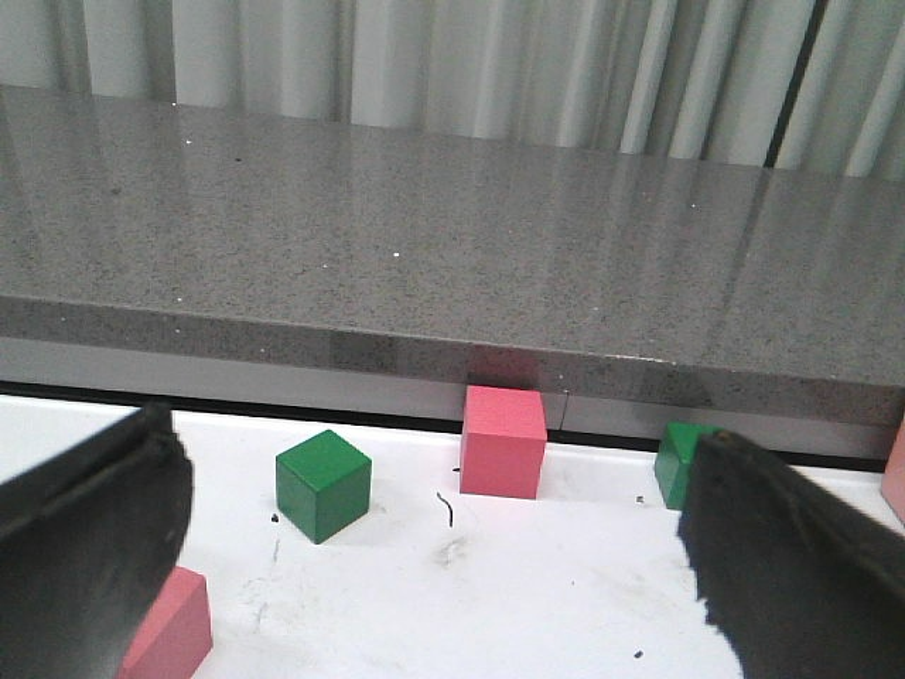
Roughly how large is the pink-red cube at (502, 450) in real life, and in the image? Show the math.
True size ≈ 8.1 cm
Edge pixels: (499, 495), (508, 390)
Apparent size = √((508 − 499)² + (495 − 390)²) = 105 px
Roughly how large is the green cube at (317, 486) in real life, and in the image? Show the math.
True size ≈ 7.3 cm
Edge pixels: (280, 510), (366, 456)
Apparent size = √((366 − 280)² + (510 − 456)²) = 102 px
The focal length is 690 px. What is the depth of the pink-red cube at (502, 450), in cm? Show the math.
Distance from the camera = focal length × true size / apparent size = 690 × 8.1 / 105 = 53.2 cm
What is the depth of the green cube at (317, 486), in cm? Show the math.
Distance from the camera = focal length × true size / apparent size = 690 × 7.3 / 102 = 49.4 cm
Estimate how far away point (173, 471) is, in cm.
9.1
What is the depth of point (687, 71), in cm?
107.9
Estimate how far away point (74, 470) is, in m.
0.074
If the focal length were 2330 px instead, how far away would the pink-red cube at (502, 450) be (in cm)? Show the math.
Distance from the camera = focal length × true size / apparent size = 2330 × 8.1 / 105 = 179.7 cm
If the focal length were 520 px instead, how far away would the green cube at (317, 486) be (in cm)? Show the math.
Distance from the camera = focal length × true size / apparent size = 520 × 7.3 / 102 = 37.2 cm
